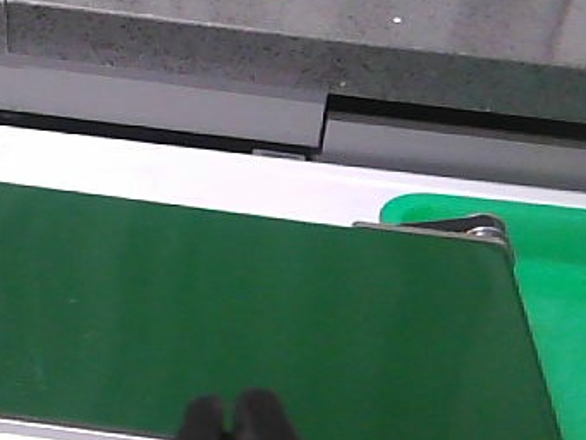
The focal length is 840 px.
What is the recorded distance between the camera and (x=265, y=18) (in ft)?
1.917

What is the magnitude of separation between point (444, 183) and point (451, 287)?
0.236 m

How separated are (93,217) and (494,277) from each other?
0.628ft

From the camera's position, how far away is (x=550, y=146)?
617mm

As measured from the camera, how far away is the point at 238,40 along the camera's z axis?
566 mm

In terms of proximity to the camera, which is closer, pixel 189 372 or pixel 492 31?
pixel 189 372

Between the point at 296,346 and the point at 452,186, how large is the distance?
301mm

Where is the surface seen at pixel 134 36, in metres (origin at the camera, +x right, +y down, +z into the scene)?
(-0.106, -0.123, 0.565)

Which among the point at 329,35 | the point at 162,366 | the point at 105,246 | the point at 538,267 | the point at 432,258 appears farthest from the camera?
the point at 329,35

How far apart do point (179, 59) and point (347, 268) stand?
0.808 ft

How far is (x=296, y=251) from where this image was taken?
40.0 cm

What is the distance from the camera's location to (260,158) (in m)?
0.612

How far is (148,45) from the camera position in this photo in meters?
0.568

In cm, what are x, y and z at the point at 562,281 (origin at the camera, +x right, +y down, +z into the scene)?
(16.3, 3.7, 53.1)

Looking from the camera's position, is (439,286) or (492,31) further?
(492,31)

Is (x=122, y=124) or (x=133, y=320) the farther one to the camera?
(x=122, y=124)

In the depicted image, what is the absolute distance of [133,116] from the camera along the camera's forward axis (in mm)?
608

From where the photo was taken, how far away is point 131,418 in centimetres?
30.1

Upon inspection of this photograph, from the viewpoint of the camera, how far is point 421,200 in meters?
0.527

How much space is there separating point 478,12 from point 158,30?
242 mm

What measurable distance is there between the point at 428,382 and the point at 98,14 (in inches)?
13.66

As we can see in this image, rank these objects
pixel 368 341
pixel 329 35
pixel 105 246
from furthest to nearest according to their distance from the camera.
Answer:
pixel 329 35 > pixel 105 246 > pixel 368 341

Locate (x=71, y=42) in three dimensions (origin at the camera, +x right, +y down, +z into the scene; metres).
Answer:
(-0.150, -0.121, 0.566)
